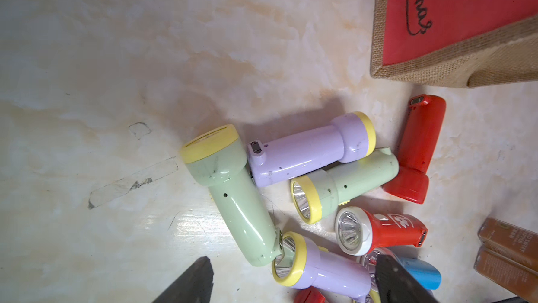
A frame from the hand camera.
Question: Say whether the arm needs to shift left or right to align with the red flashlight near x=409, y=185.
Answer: right

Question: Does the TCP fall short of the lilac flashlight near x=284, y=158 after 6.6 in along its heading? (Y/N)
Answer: N

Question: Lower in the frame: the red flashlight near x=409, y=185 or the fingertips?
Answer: the fingertips

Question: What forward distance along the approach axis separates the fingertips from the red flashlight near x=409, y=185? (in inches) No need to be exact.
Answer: around 5 in

